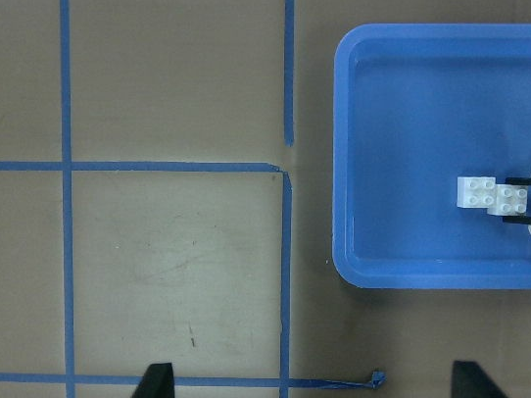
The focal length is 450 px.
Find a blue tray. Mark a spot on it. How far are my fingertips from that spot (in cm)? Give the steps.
Where the fingertips would meet: at (315, 366), depth ≈ 16.0 cm
Blue tray: at (439, 103), depth ≈ 48.6 cm
Forward = object depth − fingertip depth = 48.6 − 16.0 = 32.6 cm
Right of the fingertips ≈ 15.8 cm
Down from the fingertips ≈ -16.5 cm
Distance = √(forward² + right² + down²) = √(32.6² + 15.8² + (-16.5)²) = 39.8 cm
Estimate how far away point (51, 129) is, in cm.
50.0
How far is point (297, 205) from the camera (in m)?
0.500
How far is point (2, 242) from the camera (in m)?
0.509
